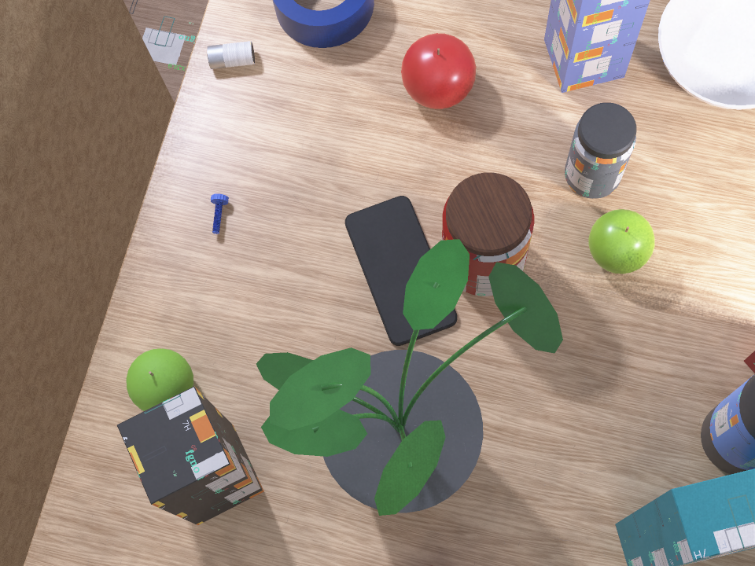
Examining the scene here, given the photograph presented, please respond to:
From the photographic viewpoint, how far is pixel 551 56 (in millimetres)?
1232

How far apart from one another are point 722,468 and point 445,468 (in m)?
0.299

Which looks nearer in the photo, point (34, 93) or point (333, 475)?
point (333, 475)

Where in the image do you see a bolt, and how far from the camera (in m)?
(218,210), 1.194 m

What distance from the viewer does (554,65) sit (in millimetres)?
1232

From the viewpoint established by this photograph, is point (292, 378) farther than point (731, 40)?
No

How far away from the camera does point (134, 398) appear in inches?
43.34

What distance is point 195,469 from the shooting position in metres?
0.933

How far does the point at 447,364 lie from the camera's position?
0.846 m

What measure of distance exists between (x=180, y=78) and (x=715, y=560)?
1.457 m

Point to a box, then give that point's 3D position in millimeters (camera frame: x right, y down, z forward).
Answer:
[189,457], at (-159, 148, 936)

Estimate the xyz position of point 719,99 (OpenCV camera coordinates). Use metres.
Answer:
(0.371, -0.199, 1.202)

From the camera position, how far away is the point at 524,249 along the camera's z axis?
1.069m

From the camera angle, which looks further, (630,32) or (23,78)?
(23,78)

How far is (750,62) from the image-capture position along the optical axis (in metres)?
1.224

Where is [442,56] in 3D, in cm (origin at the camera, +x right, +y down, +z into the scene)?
(6.8, -23.9, 116.7)

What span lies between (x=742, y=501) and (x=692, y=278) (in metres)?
0.383

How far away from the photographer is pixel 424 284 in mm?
789

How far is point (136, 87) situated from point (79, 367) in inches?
17.80
